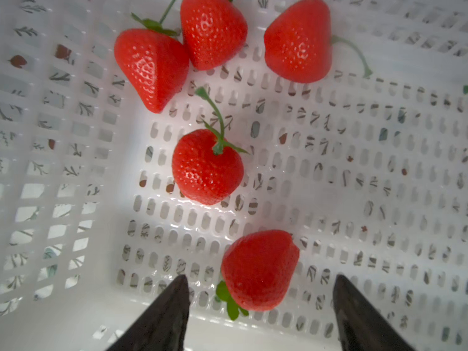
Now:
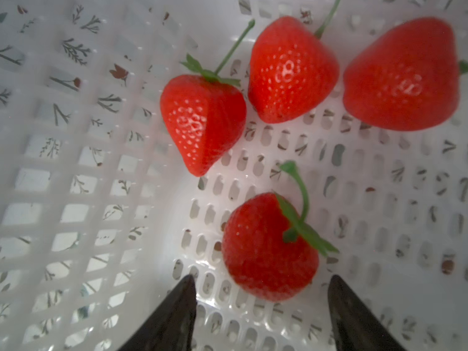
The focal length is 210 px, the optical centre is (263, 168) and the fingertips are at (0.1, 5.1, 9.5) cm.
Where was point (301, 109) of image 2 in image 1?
[221, 55]
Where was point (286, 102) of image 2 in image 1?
[207, 48]
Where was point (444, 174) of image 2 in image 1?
[331, 116]
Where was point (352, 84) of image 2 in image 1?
[267, 45]
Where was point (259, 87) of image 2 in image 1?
[188, 36]
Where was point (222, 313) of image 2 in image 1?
[177, 231]
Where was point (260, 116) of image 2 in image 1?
[193, 65]
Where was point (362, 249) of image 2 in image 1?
[278, 172]
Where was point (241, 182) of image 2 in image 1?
[186, 130]
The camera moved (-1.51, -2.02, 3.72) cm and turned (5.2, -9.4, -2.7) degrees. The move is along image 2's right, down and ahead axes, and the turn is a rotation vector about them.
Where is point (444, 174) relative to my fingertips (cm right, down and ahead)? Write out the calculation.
In image 1: (331, 116)
Lens distortion: small
Without the rotation = (331, 116) rotated by (-5.2, 9.4, 2.7) degrees = (372, 137)
Disparity in x = 372 - 444 = -72 px
Pixels from centre = 372 - 263 = 109 px
Depth = (focal length · move right - pixels from centre · move ahead) / disparity = (210 · (-1.51) - 109 · 3.72) / (-72) = (-317.1 - 405.48) / (-72) = -722.58 / (-72) = 10.0 cm
Right of the camera = (x - centre x) · depth / focal length = (444 - 263) · 10.0 / 210 = 8.6 cm
Down from the camera = (y - centre y) · depth / focal length = (174 - 168) · 10.0 / 210 = 0.3 cm
From the fingertips = (right, down, depth) - fingertips = (8.6, 0.3, 10.0) - (0.1, 5.1, 9.5) = (8.5, -4.8, 0.5) cm
Would closing now pinch that exact spot? no
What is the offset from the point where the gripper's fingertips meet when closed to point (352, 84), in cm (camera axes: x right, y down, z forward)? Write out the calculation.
In image 1: (267, 45)
Lens distortion: small
Without the rotation = (267, 45) rotated by (-5.2, 9.4, 2.7) degrees = (306, 69)
Disparity in x = 306 - 352 = -46 px
Pixels from centre = 306 - 263 = 43 px
Depth = (focal length · move right - pixels from centre · move ahead) / disparity = (210 · (-1.51) - 43 · 3.72) / (-46) = (-317.1 - 159.96) / (-46) = -477.06 / (-46) = 10.4 cm
Right of the camera ≈ 4.4 cm
Down from the camera ≈ -3.9 cm
From the fingertips = (right, down, depth) - fingertips = (4.4, -3.9, 10.4) - (0.1, 5.1, 9.5) = (4.3, -9.0, 0.9) cm
Would closing now pinch that exact spot? no
